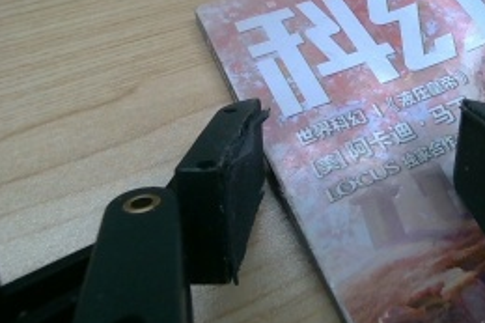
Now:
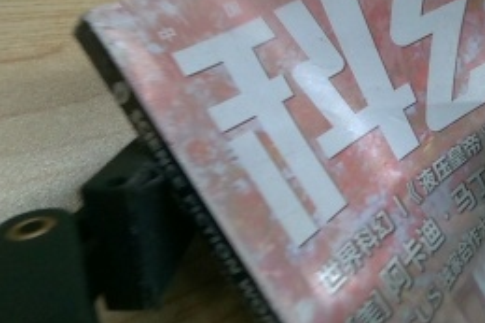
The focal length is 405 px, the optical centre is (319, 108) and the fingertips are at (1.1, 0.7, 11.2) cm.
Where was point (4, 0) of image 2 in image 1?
[94, 57]
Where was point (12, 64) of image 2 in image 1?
[98, 108]
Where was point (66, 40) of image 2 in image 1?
[137, 81]
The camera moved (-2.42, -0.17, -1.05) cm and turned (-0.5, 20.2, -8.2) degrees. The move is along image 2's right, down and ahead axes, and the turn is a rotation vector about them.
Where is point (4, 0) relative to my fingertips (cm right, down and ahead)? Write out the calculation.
Match in image 1: (94, 57)
Lens distortion: small
With the camera's turn undone = (94, 57) rotated by (0.5, -20.2, 8.2) degrees = (-136, -19)
Parallax in x = -136 - 4 = -140 px
Pixels from centre = -136 - 319 = -455 px
Depth = (focal length * move right - pixels from centre * move ahead) / parallax = (405 * (-2.42) - (-455) * (-1.05)) / (-140) = (-980.1 - 477.75) / (-140) = -1457.85 / (-140) = 10.4 cm
Right of the camera = (x - centre x) * depth / focal length = (4 - 319) * 10.4 / 405 = -8.1 cm
Down from the camera = (y - centre y) * depth / focal length = (0 - 108) * 10.4 / 405 = -2.8 cm
From the fingertips = (right, down, depth) - fingertips = (-8.1, -2.8, 10.4) - (1.1, 0.7, 11.2) = (-9.2, -3.5, -0.8) cm
If I closed now, would that point be between the fingertips? no
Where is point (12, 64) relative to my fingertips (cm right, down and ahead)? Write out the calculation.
Match in image 1: (98, 108)
Lens distortion: small
With the camera's turn undone = (98, 108) rotated by (0.5, -20.2, 8.2) degrees = (-140, 49)
Parallax in x = -140 - 12 = -152 px
Pixels from centre = -140 - 319 = -459 px
Depth = (focal length * move right - pixels from centre * move ahead) / parallax = (405 * (-2.42) - (-459) * (-1.05)) / (-152) = (-980.1 - 481.95) / (-152) = -1462.05 / (-152) = 9.6 cm
Right of the camera = (x - centre x) * depth / focal length = (12 - 319) * 9.6 / 405 = -7.3 cm
Down from the camera = (y - centre y) * depth / focal length = (64 - 108) * 9.6 / 405 = -1.0 cm
From the fingertips = (right, down, depth) - fingertips = (-7.3, -1.0, 9.6) - (1.1, 0.7, 11.2) = (-8.4, -1.7, -1.6) cm
If I closed now, would that point be between the fingertips? no
